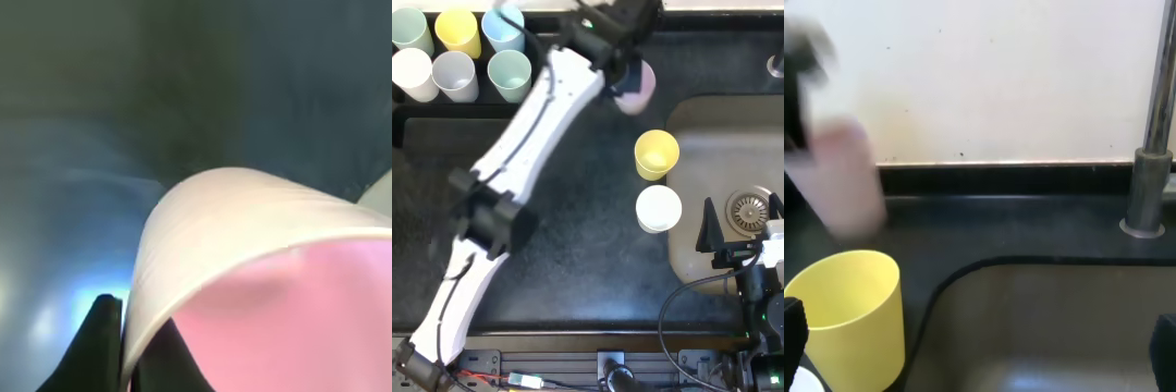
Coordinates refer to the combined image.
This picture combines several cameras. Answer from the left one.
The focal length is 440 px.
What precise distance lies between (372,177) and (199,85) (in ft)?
0.375

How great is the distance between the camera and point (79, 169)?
0.738 ft

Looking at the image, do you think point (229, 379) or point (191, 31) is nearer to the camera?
point (229, 379)

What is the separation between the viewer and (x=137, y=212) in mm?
237

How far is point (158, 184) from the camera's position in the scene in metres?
0.238

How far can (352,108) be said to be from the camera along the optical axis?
0.868 ft

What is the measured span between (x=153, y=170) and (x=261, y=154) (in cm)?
6.1

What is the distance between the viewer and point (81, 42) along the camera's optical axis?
0.216m

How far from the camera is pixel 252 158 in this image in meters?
0.251

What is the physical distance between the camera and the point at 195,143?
24.1 centimetres

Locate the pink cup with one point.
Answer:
(318, 310)

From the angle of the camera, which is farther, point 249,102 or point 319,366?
point 249,102

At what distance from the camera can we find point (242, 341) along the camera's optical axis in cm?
14.5

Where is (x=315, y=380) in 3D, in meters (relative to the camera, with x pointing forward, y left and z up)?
(0.137, -0.034, -0.054)

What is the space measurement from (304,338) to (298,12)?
0.176m

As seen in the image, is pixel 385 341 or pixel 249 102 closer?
pixel 385 341

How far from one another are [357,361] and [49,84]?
0.177 m

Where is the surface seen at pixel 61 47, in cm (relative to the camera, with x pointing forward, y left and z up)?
(21.3, 6.8, 7.6)
